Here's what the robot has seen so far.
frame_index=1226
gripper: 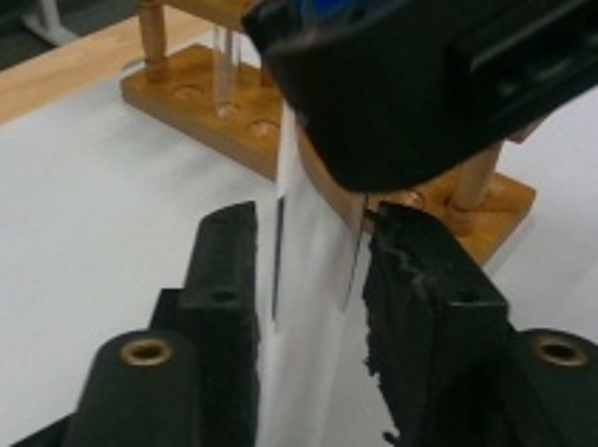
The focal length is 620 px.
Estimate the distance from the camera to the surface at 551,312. Approximately 27 cm.
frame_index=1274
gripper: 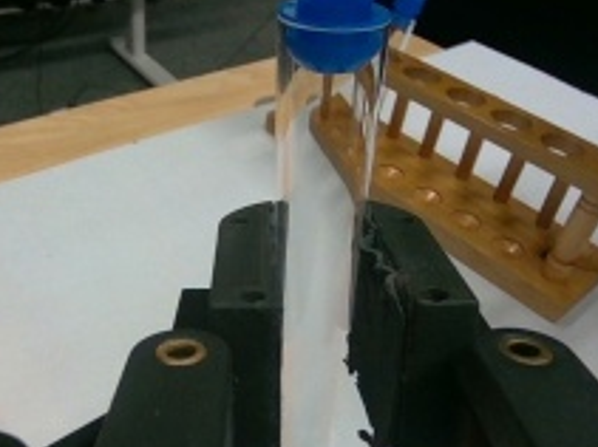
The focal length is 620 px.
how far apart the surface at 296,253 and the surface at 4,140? Approximately 43 cm.
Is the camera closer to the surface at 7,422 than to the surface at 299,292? No.
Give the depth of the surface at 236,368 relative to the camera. Approximately 8 cm.
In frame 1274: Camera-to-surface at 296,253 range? Approximately 8 cm.
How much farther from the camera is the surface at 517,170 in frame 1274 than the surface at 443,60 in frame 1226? 32 cm.
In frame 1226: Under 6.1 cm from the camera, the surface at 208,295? No.
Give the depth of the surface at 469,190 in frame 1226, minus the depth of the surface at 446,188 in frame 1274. -14 cm.
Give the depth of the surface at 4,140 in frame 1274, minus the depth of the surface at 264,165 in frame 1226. 11 cm.
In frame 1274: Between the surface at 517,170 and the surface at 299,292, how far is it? Approximately 34 cm.
